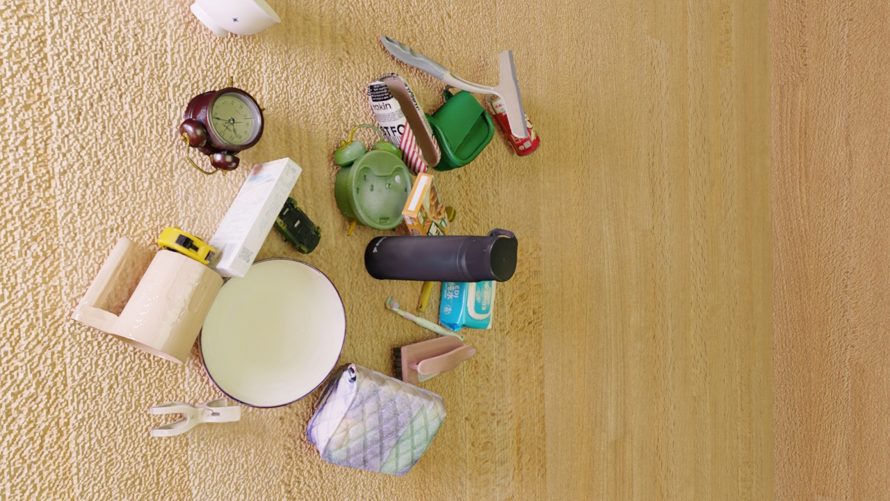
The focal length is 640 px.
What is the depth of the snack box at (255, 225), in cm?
78.0
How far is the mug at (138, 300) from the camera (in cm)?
70.6
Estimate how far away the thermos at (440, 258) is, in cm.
91.4
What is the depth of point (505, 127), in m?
1.161
